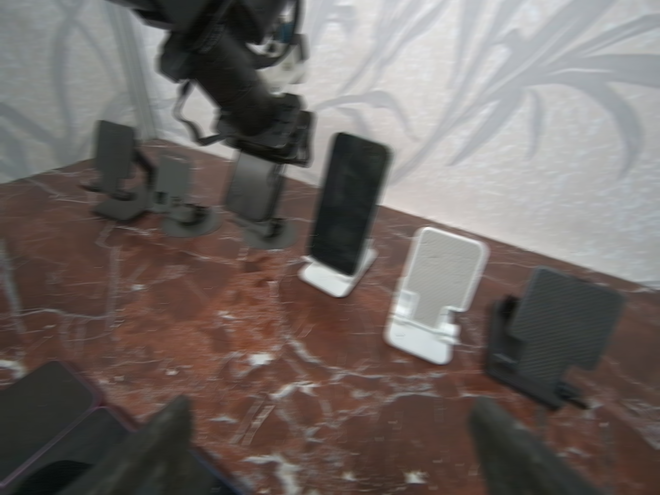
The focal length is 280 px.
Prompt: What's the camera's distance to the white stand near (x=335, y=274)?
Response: 0.355 m

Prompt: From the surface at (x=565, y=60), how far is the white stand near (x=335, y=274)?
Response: 0.422 m

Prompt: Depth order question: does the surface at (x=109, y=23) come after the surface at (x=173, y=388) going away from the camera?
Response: yes

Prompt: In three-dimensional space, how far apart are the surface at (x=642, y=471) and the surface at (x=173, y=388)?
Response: 0.403 m

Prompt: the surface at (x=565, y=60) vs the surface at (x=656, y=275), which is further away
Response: the surface at (x=656, y=275)

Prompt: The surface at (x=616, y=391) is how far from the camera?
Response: 0.288 m

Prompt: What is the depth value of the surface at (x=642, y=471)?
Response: 0.232 m

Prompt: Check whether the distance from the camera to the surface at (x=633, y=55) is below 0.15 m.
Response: no

